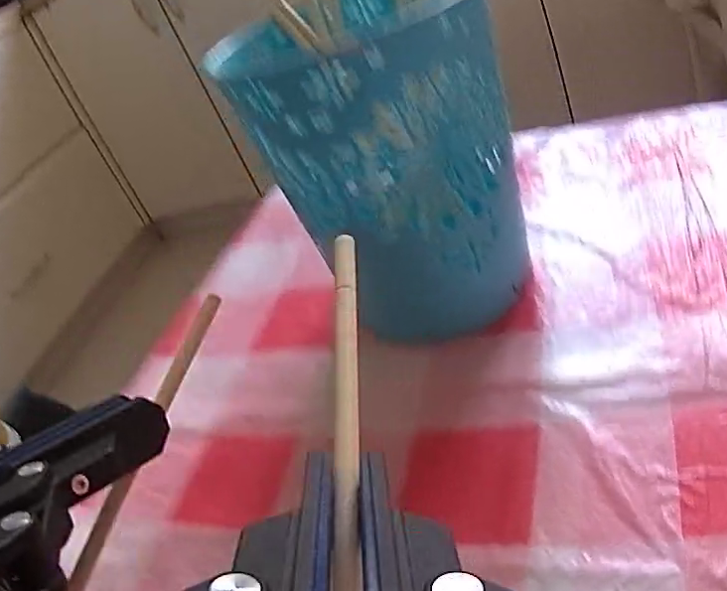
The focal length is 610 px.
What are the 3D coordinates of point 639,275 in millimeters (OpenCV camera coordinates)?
(138, -11, 284)

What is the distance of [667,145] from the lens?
357 millimetres

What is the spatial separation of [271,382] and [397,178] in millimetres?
140

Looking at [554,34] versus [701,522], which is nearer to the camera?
[701,522]

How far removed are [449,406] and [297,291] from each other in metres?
0.15

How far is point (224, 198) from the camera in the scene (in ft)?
4.90

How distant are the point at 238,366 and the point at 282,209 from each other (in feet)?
0.57

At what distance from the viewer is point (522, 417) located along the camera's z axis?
0.25m

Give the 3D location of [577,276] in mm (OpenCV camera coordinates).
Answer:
(110, -10, 301)

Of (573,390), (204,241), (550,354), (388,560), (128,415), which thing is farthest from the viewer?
(204,241)

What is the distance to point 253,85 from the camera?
0.22m

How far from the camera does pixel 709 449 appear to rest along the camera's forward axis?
7.80 inches

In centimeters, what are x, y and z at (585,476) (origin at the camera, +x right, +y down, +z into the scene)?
(8.4, 6.7, 21.3)

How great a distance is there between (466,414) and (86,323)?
1.34 meters

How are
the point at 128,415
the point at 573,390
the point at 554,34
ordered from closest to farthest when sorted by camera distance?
the point at 128,415 → the point at 573,390 → the point at 554,34

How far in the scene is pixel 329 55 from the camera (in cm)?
20.2

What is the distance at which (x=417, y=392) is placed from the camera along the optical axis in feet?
0.92

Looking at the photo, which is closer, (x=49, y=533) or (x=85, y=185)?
(x=49, y=533)

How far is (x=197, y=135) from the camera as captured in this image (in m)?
1.38

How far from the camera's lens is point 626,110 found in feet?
3.46

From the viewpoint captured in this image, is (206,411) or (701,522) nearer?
(701,522)

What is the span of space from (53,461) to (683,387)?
22.9 centimetres

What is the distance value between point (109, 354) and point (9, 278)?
0.29 meters
